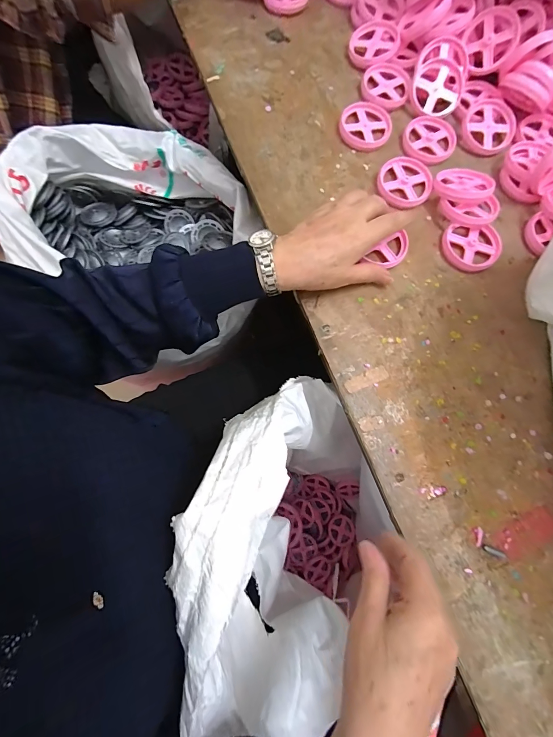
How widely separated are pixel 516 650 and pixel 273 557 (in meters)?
0.247

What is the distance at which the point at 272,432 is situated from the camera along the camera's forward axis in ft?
1.023

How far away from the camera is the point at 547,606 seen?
0.955 feet

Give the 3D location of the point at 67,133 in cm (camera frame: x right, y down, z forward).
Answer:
(-31.9, -35.8, 49.1)

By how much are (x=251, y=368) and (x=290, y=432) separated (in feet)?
0.569

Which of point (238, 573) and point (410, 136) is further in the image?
point (410, 136)

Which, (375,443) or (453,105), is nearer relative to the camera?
(375,443)

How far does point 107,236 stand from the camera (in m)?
0.584

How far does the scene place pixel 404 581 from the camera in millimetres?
244

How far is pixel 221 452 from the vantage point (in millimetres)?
297

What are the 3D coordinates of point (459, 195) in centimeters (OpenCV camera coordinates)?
(21.3, -20.1, 37.4)

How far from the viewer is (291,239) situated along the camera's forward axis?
1.040ft

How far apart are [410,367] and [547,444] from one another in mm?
157

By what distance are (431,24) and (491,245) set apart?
304 millimetres

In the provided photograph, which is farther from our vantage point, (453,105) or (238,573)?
(453,105)

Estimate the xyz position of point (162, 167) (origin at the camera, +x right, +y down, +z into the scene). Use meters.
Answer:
(-0.195, -0.345, 0.552)

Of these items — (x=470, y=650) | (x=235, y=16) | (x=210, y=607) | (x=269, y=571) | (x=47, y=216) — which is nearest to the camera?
(x=210, y=607)

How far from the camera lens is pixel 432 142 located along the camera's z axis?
0.405 meters

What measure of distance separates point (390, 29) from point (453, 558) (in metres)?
0.650

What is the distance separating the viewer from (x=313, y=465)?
0.675 meters

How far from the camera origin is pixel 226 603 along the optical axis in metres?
0.237

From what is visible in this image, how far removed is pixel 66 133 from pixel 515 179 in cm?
63.5

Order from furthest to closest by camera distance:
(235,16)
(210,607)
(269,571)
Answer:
(235,16)
(269,571)
(210,607)
